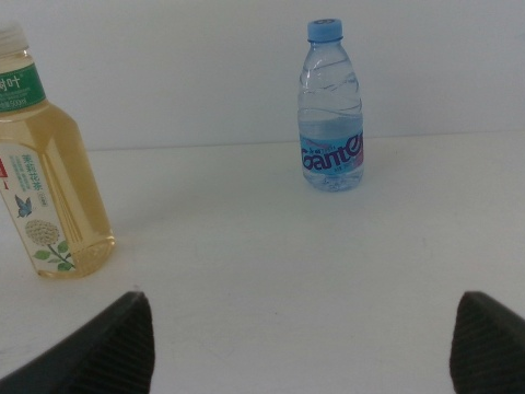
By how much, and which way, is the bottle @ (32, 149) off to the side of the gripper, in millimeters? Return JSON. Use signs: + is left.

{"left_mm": 185}

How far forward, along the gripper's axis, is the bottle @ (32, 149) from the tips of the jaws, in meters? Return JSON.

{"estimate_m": 0.249}

